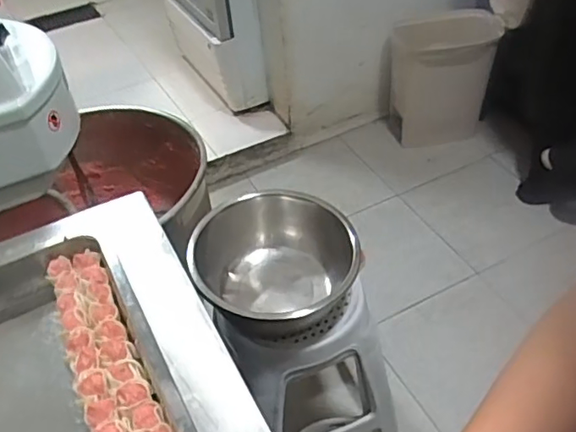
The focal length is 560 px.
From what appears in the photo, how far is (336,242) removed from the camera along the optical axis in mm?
1093

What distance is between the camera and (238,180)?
6.922 ft

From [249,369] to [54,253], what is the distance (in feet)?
1.443

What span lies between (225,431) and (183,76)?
218.3 centimetres

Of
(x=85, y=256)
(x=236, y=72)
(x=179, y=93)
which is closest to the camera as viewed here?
(x=85, y=256)

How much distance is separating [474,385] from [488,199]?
71.2cm

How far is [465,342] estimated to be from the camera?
1.514 meters

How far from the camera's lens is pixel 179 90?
7.989ft

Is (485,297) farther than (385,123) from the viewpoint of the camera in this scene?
No

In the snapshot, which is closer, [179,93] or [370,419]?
[370,419]

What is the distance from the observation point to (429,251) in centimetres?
174.2

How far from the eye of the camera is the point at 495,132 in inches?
79.83

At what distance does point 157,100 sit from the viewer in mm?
2521

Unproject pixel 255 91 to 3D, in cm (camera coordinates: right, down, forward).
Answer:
(-12.1, -46.7, 210.6)

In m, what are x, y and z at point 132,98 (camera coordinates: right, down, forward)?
(-0.719, -0.544, 2.592)

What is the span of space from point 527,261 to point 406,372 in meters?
0.553

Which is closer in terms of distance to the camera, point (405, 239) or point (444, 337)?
point (444, 337)

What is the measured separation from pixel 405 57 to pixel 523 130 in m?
0.532

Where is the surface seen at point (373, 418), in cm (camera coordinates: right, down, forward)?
(18.2, 43.1, 118.9)

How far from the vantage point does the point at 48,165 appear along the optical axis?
3.055 feet

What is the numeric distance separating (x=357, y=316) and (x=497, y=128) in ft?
4.221

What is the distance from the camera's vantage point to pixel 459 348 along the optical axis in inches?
58.89

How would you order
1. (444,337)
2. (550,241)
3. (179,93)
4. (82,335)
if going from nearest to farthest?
(82,335) < (444,337) < (550,241) < (179,93)
